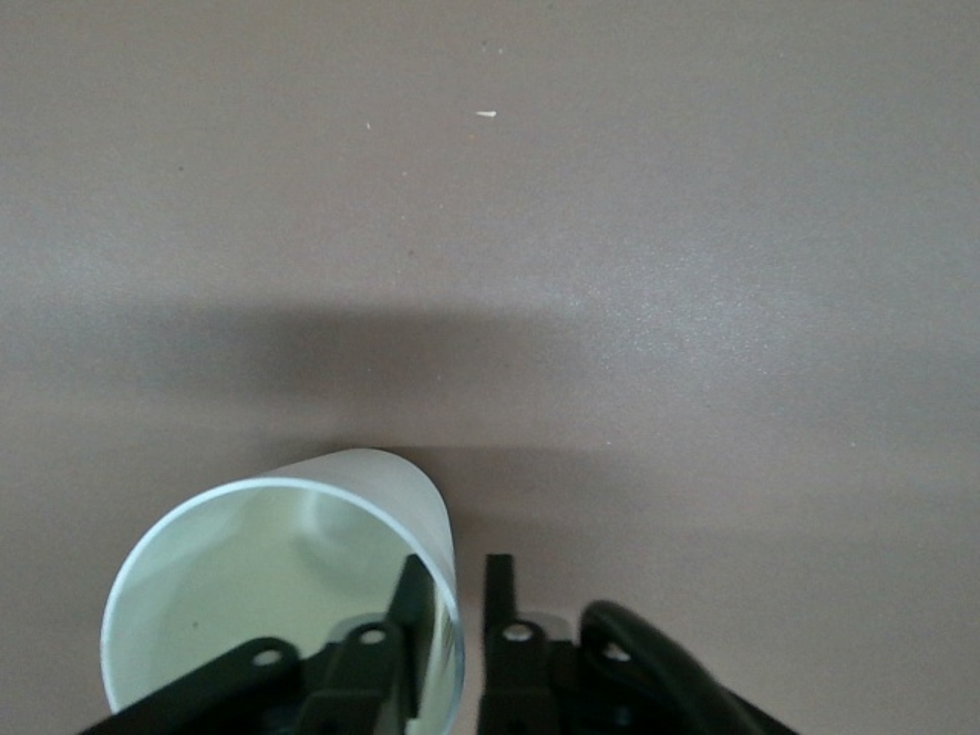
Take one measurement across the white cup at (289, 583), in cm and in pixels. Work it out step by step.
True size ≈ 6.8 cm
Opposite edges: (121, 571), (456, 596)
Size in the image = √((456 − 121)² + (596 − 571)²) = 336 px
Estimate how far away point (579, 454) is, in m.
0.197
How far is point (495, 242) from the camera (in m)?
0.193
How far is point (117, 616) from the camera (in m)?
0.123
